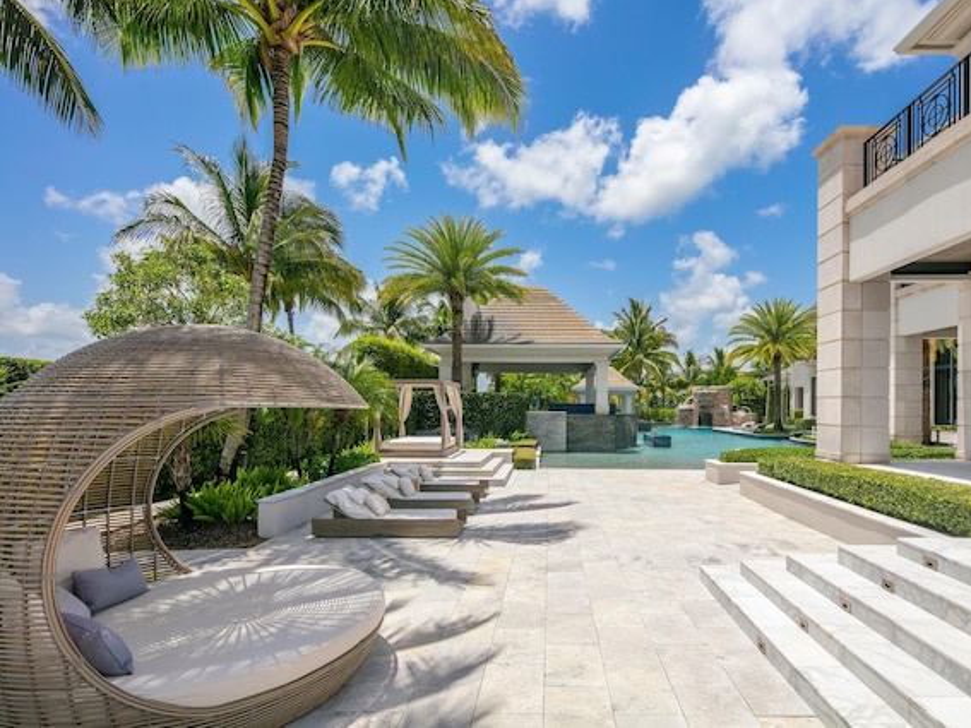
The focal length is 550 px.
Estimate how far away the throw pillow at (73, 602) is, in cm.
379.7
